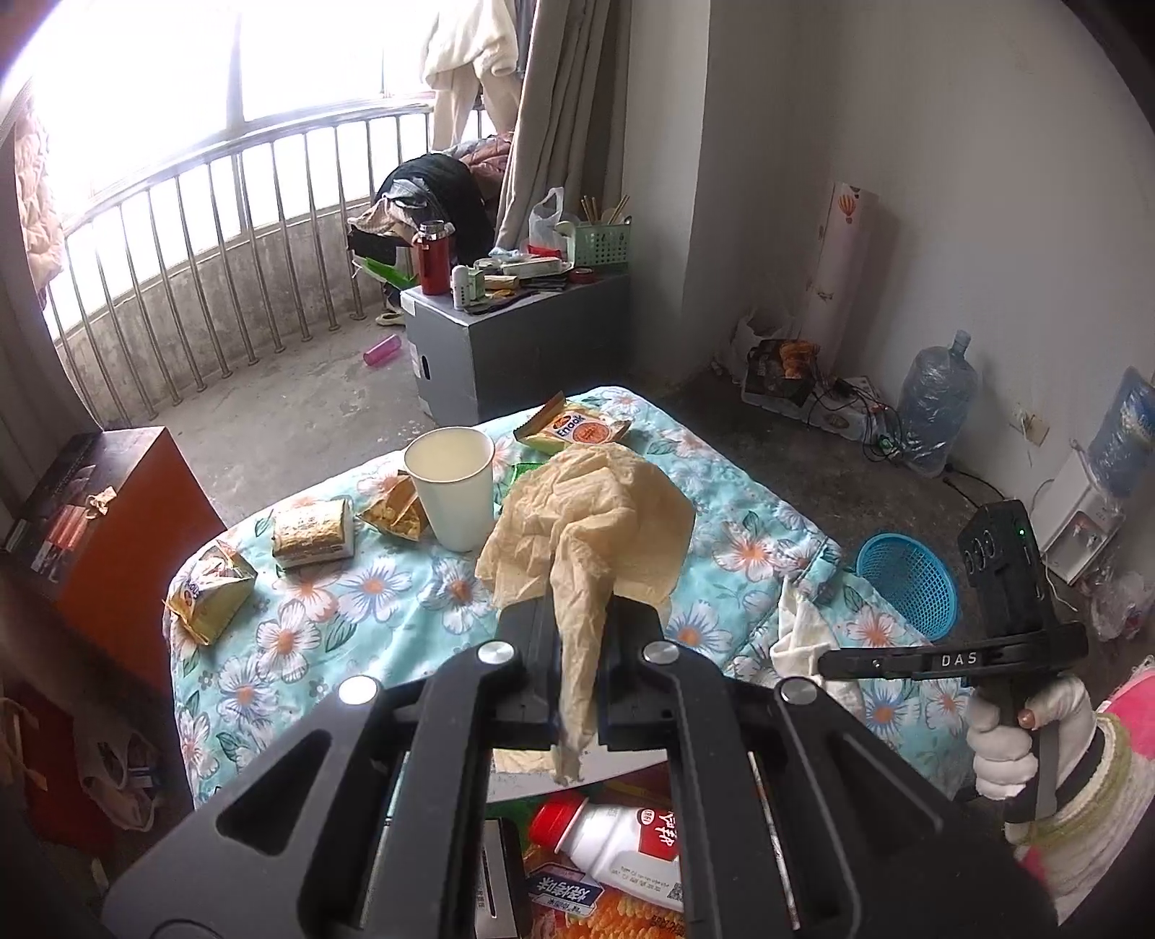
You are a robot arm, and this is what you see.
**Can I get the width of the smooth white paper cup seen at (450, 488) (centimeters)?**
~5.9 centimeters

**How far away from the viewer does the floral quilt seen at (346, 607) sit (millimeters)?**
~302 millimeters

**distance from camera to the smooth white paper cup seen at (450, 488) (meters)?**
~0.308 meters

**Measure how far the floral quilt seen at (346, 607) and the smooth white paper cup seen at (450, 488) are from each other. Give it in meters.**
~0.133 meters

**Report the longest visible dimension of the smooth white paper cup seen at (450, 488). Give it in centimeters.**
~10.2 centimeters

